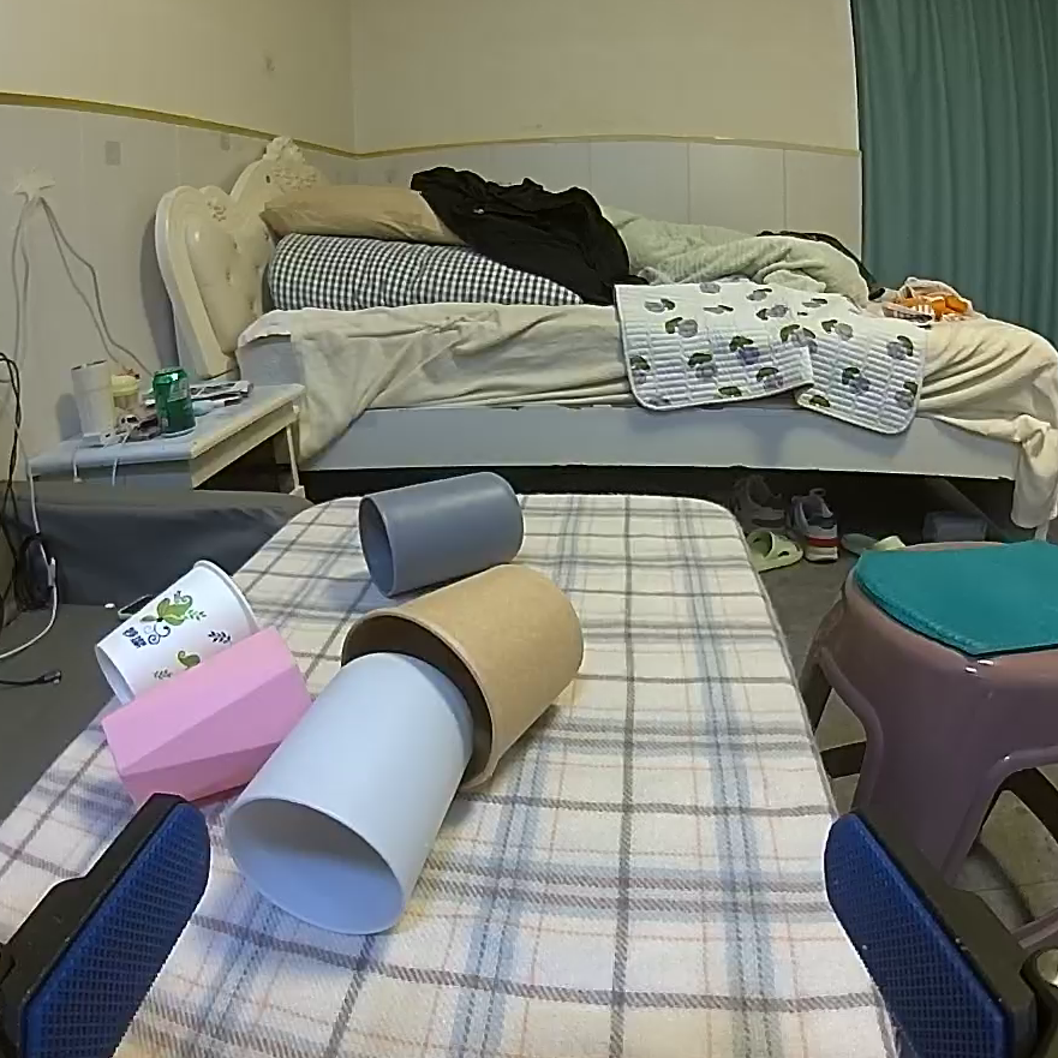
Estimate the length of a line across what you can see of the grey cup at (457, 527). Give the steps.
Actual size: about 12.0 cm
Edges: (362, 553), (521, 510)
Size in pixels = sqrt((521 - 362)^2 + (553 - 510)^2) = 165 px
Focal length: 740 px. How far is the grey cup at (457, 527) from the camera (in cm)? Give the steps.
Distance from the camera = focal length * actual size / size in pixels = 740 * 12.0 / 165 = 53.8 cm
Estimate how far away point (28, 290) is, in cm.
107.5
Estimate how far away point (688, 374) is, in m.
1.475
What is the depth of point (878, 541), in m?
1.720
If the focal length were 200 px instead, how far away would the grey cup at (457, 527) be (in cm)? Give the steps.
Distance from the camera = focal length * actual size / size in pixels = 200 * 12.0 / 165 = 14.5 cm
